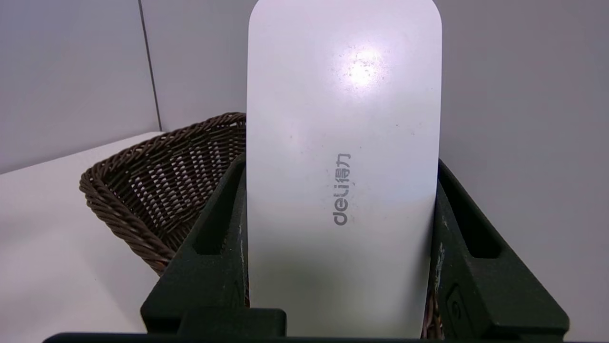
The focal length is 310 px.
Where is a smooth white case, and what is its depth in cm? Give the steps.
Location: (345, 54)
Endpoints: (247, 166), (436, 169)
Size in pixels = √((436 − 247)² + (169 − 166)²) = 189 px
Actual size ≈ 6.4 cm
Distance from the camera = focal length × actual size ÷ size in pixels = 310 × 6.4 ÷ 189 = 10.5 cm
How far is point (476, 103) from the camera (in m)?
0.25
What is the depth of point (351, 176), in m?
0.10
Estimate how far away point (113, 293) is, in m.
0.29
